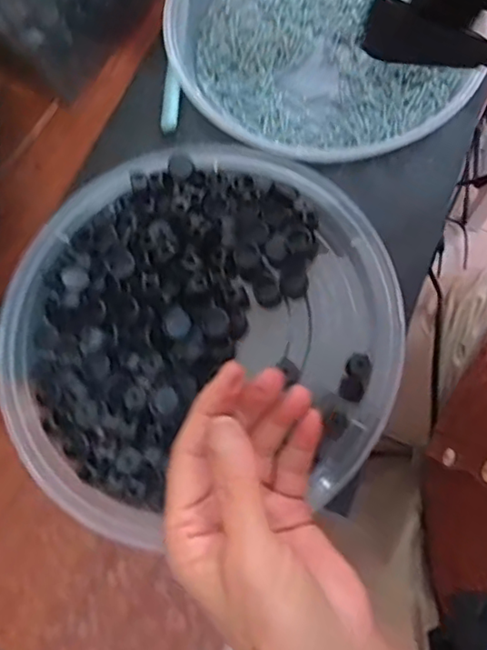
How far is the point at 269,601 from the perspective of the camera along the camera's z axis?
0.772ft

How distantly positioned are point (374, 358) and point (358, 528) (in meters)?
0.201

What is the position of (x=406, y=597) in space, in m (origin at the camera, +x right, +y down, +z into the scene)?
(0.125, 0.198, 0.467)

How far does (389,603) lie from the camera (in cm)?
46.9

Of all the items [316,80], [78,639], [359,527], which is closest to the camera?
[78,639]

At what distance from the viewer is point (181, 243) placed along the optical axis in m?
0.364

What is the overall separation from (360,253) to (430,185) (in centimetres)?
8.2

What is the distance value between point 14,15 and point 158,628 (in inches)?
14.61

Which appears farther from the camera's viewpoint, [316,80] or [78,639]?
[316,80]

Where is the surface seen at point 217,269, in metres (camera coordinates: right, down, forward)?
(-0.014, -0.037, 0.365)

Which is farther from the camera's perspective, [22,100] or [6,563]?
[22,100]

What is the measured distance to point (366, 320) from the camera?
0.359 meters

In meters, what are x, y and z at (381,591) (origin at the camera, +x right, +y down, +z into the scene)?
(0.107, 0.196, 0.475)

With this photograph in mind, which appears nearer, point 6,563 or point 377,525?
point 6,563

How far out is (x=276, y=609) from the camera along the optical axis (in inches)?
9.28

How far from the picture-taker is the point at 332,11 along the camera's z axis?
40.9 cm

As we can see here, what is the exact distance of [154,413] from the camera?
0.348 meters

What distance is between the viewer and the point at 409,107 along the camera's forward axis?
0.380m

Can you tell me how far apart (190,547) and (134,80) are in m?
0.334

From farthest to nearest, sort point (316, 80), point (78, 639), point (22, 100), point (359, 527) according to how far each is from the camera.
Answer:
point (359, 527) > point (22, 100) > point (316, 80) > point (78, 639)

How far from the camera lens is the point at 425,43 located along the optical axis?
0.911 feet

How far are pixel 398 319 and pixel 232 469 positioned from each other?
15.5 cm

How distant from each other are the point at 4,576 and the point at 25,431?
0.257 ft
